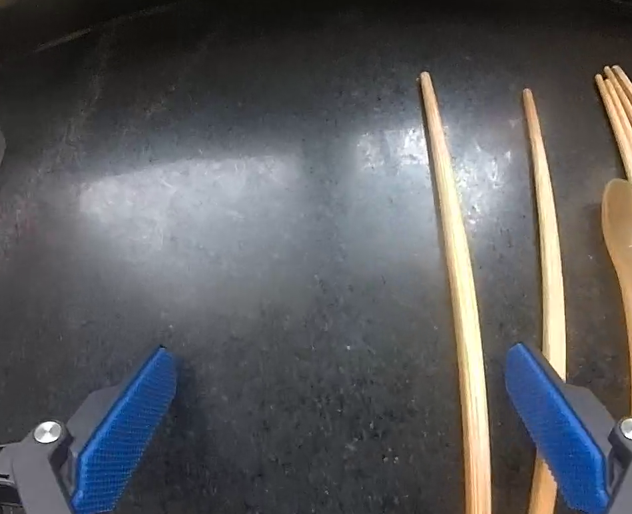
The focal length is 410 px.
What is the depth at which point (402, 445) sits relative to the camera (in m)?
0.110

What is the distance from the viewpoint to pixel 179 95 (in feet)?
0.534

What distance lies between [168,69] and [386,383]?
0.164m

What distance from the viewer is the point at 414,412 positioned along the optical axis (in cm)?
11.4

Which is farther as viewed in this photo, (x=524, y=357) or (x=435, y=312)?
(x=435, y=312)

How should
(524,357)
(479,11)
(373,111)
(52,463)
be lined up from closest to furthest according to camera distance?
(52,463) → (524,357) → (373,111) → (479,11)

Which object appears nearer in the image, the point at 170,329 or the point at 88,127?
the point at 170,329

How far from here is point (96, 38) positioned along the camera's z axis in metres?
0.186

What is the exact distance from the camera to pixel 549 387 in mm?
84

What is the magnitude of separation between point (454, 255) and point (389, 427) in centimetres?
5.9

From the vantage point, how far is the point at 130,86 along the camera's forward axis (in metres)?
0.168

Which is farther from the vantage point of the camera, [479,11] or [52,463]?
[479,11]

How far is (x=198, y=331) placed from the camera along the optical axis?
4.94 inches

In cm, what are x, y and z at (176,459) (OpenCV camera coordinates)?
(-4.3, 6.3, 11.1)

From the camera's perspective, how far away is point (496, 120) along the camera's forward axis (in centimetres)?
15.2

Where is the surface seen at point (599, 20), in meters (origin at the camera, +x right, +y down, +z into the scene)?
(0.183, -0.150, 0.184)

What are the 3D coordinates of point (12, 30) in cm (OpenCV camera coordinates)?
(-19.0, -13.4, 17.0)

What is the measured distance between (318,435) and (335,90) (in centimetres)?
13.0

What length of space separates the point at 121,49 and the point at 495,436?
24.0 cm

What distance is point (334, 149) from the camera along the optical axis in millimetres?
148

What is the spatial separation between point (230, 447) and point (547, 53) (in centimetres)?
22.5

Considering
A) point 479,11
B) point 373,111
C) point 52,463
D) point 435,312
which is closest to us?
point 52,463

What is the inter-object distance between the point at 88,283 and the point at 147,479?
0.071m
